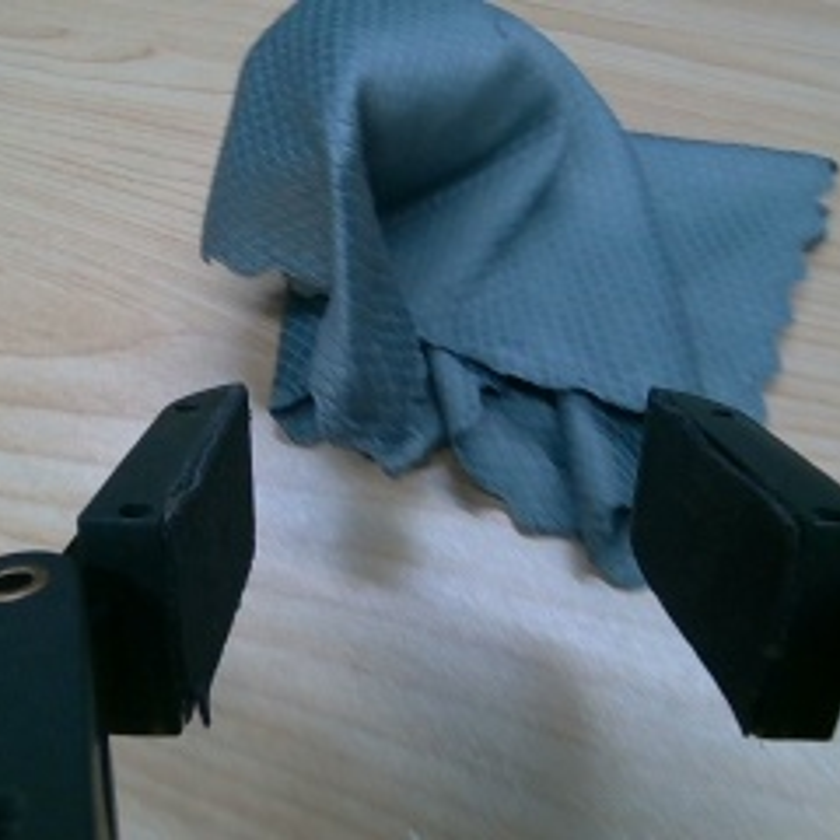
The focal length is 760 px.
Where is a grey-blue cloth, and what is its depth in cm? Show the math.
Pixel: (537, 257)
Edge pixels: (227, 147), (760, 387)
Apparent size = sqrt((760 - 227)^2 + (387 - 147)^2) = 585 px
True size: about 11.4 cm
Depth = focal length * true size / apparent size = 760 * 11.4 / 585 = 14.8 cm
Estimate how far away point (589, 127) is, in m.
0.160
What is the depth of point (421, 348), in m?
0.146
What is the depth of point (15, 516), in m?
0.144
